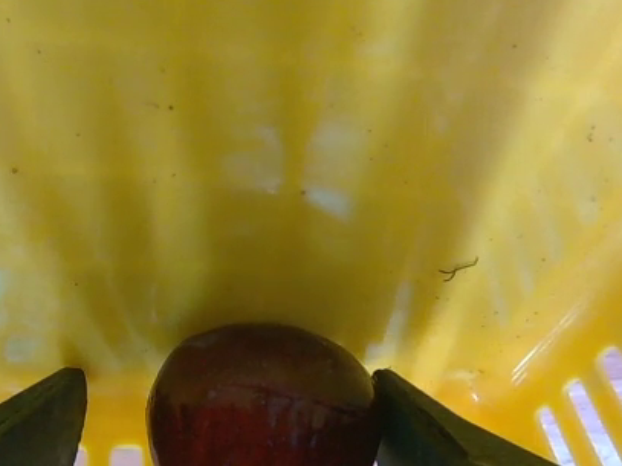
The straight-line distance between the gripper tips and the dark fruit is 3.7 centimeters.
